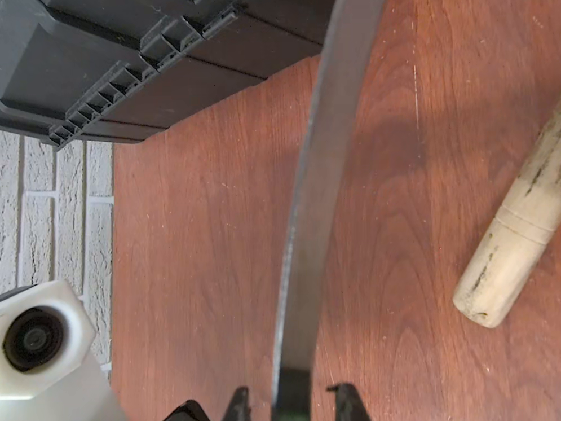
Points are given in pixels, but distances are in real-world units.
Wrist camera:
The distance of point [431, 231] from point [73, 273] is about 0.613 meters.
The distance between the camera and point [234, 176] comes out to 0.357 meters.
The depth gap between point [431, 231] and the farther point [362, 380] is 0.034 meters.
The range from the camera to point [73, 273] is 0.646 meters.
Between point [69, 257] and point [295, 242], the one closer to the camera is point [295, 242].
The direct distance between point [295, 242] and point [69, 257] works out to 0.673 meters.
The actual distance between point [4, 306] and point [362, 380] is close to 0.196 meters.
